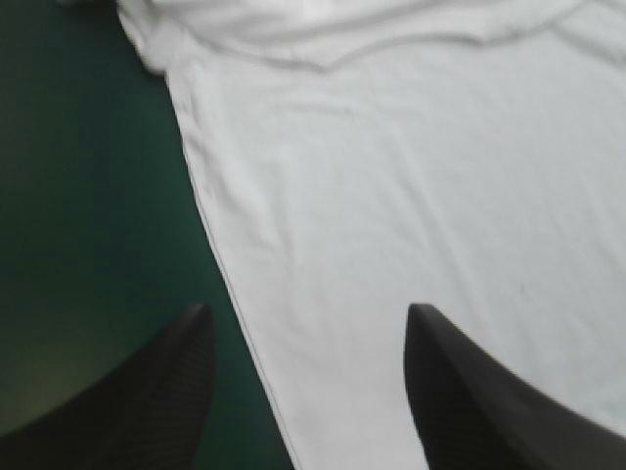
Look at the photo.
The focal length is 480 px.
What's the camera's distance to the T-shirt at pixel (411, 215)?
It's about 36.5 cm away.
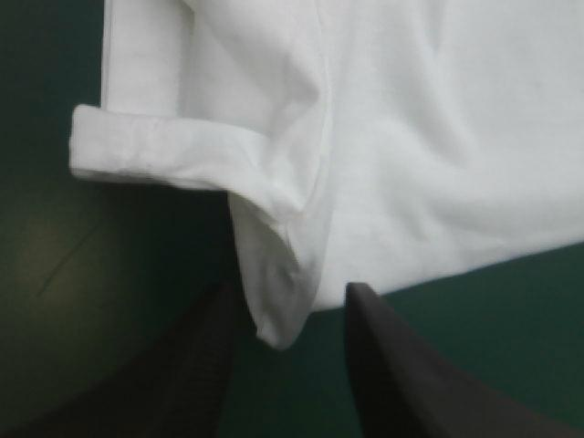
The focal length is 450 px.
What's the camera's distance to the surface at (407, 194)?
It's about 17.0 cm away.
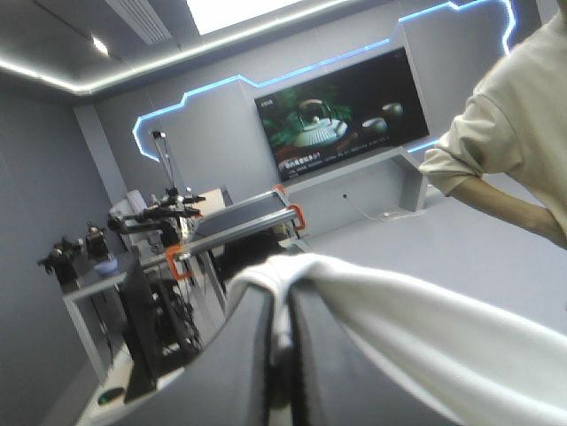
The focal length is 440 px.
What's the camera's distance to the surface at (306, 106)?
It's about 515.3 cm away.
